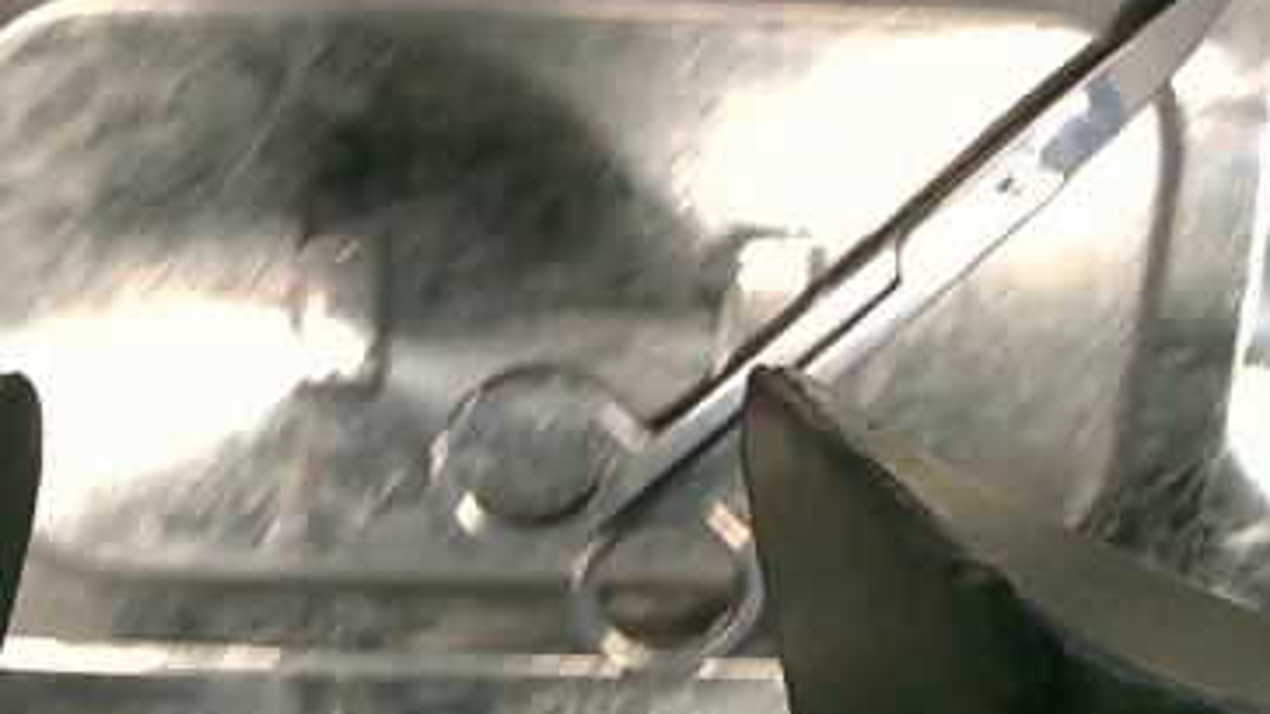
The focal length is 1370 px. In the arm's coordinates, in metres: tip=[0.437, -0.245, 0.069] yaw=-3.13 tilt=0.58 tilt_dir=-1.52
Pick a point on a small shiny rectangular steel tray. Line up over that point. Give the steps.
Small shiny rectangular steel tray: at (250, 64)
Going straight down, the gripper lands at: (415, 254)
Offset right in the picture ~ -0.023 m
Offset up in the picture ~ 0.027 m
Picture right, in the arm's axes = (cos(yaw), sin(yaw)) = (cos(-3.13), sin(-3.13)) = (-1.000, -0.012)
Picture up, in the arm's axes = (-sin(yaw), cos(yaw)) = (0.012, -1.000)
Move = offset right * picture right + offset up * picture up = -0.023 * (-1.000, -0.012) + 0.027 * (0.012, -1.000) = (0.023, -0.027) m
New position = tip + move = (0.437, -0.245) + (0.023, -0.027) = (0.460, -0.272) m
Length of the move = sqrt(0.023**2 + (-0.027)**2) = 0.035 m
Lined up already (within 0.02 m)? 0.035 >= 0.02, so no
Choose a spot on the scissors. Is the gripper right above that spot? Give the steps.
Scissors: at (855, 306)
Going straight down, the gripper lands at: (415, 254)
Offset right in the picture ~ 0.062 m
Offset up in the picture ~ -0.007 m
Picture right, in the arm's axes = (cos(yaw), sin(yaw)) = (cos(-3.13), sin(-3.13)) = (-1.000, -0.012)
Picture up, in the arm's axes = (-sin(yaw), cos(yaw)) = (0.012, -1.000)
Move = offset right * picture right + offset up * picture up = 0.062 * (-1.000, -0.012) + (-0.007) * (0.012, -1.000) = (-0.062, 0.006) m
New position = tip + move = (0.437, -0.245) + (-0.062, 0.006) = (0.375, -0.239) m
Length of the move = sqrt((-0.062)**2 + 0.006**2) = 0.062 m
Lined up (within 0.02 m)? 0.062 >= 0.02, so no
